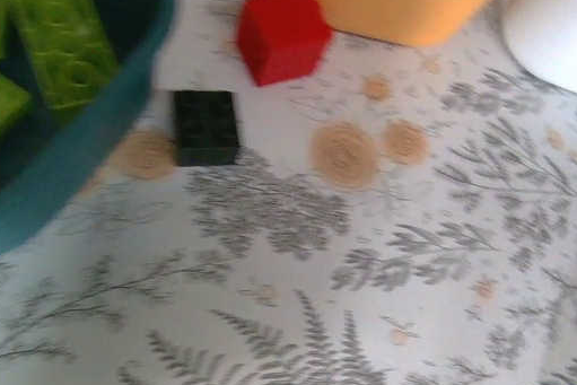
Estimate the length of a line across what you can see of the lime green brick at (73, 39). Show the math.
Real size ~ 3.4 cm
Edge pixels: (29, 56), (103, 28)
Apparent size = sqrt((103 - 29)**2 + (56 - 28)**2) = 79 px
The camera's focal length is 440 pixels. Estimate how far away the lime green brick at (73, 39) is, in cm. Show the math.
Distance = focal length * real size / apparent size = 440 * 3.4 / 79 = 18.9 cm
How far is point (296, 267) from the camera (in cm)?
22.4
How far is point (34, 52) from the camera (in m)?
0.19
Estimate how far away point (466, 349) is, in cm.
23.9
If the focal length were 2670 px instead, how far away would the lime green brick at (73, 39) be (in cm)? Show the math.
Distance = focal length * real size / apparent size = 2670 * 3.4 / 79 = 114.9 cm
